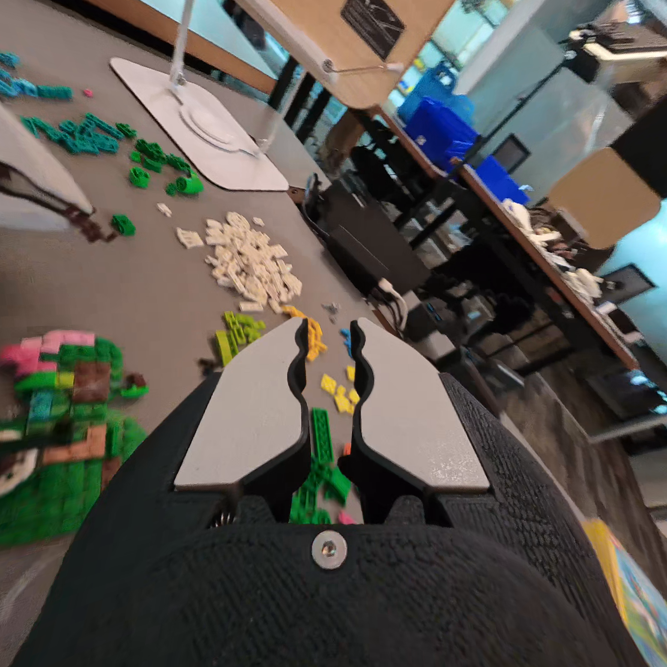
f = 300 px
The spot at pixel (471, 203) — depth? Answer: ~1489 mm
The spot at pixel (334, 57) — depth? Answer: ~369 mm
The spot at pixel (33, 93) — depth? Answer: ~282 mm
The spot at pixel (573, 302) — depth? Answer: ~1287 mm
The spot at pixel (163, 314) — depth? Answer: ~242 mm
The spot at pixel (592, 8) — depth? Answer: ~2734 mm
